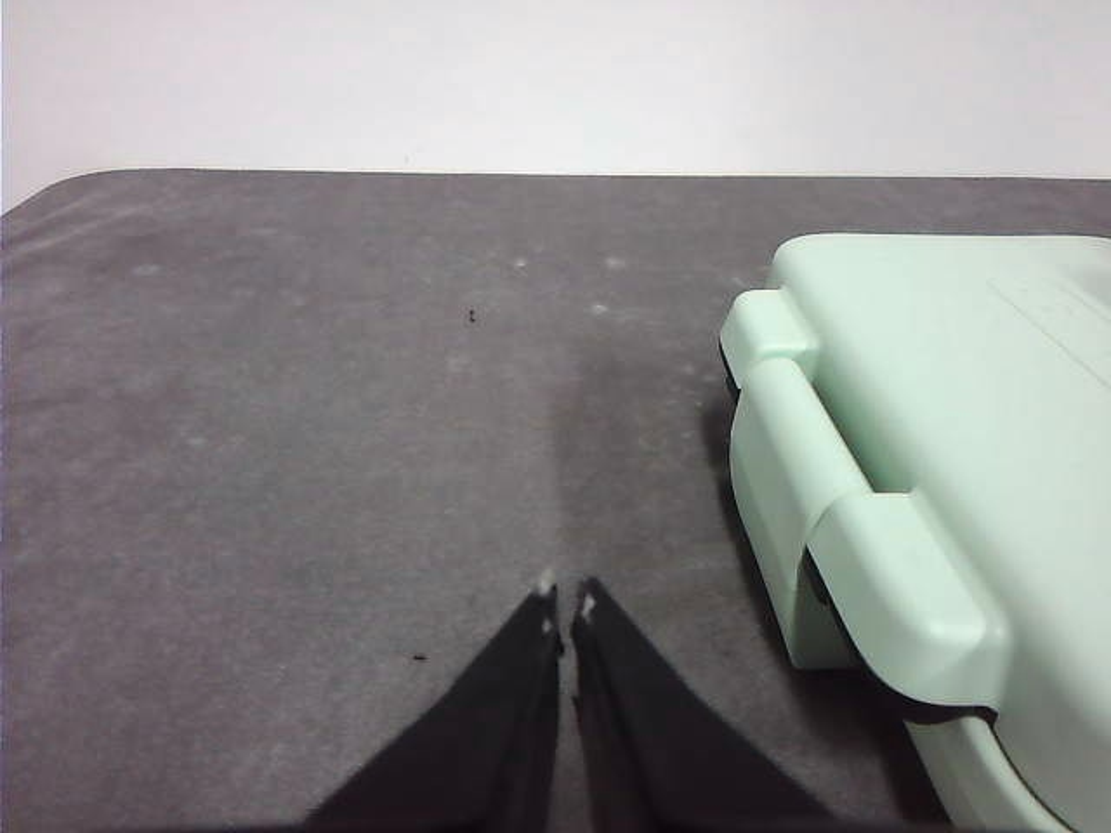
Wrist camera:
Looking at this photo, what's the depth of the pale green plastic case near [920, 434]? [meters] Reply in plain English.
From the lens, the pale green plastic case near [920, 434] is about 0.216 metres away.

